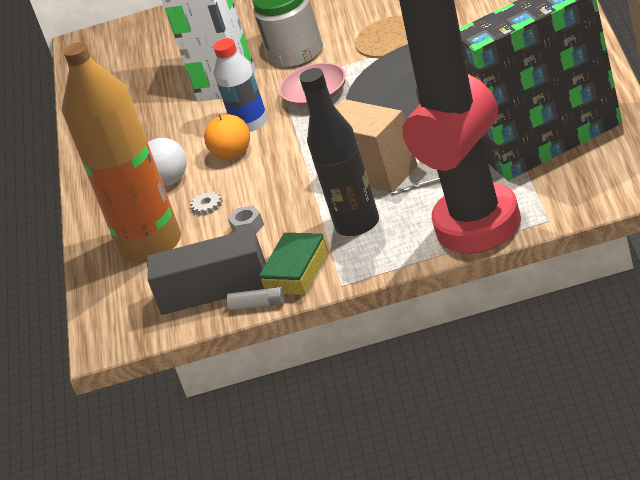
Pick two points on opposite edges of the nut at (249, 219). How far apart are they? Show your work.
Physical span ≈ 4.4 cm
Edge pixels: (228, 219), (261, 219)
Span in the image = 261 - 228 = 33 px
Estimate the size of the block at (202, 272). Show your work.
Physical span ≈ 14.7 cm
Edge pixels: (150, 286), (263, 256)
Span in the image = √((263 - 150)² + (286 - 256)²) = 117 px
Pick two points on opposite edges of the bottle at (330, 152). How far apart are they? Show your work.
Physical span ≈ 5.9 cm
Edge pixels: (312, 158), (357, 144)
Span in the image = √((357 - 312)² + (158 - 144)²) = 47 px
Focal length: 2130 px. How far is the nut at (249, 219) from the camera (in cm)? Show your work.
Distance from the camera = focal length · physical span / span in the image = 2130 · 4.4 / 33 = 284.0 cm
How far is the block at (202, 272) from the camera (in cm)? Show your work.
Distance from the camera = focal length · physical span / span in the image = 2130 · 14.7 / 117 = 267.6 cm
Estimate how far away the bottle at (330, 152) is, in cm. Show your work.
Distance from the camera = focal length · physical span / span in the image = 2130 · 5.9 / 47 = 267.4 cm
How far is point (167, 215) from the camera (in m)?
2.796
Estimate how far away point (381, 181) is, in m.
2.784
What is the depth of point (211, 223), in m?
2.839
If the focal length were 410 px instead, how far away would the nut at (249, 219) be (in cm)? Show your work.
Distance from the camera = focal length · physical span / span in the image = 410 · 4.4 / 33 = 54.7 cm
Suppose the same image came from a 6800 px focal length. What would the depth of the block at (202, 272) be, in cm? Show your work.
Distance from the camera = focal length · physical span / span in the image = 6800 · 14.7 / 117 = 854.4 cm
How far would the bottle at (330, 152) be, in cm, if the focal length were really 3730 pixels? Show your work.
Distance from the camera = focal length · physical span / span in the image = 3730 · 5.9 / 47 = 468.2 cm
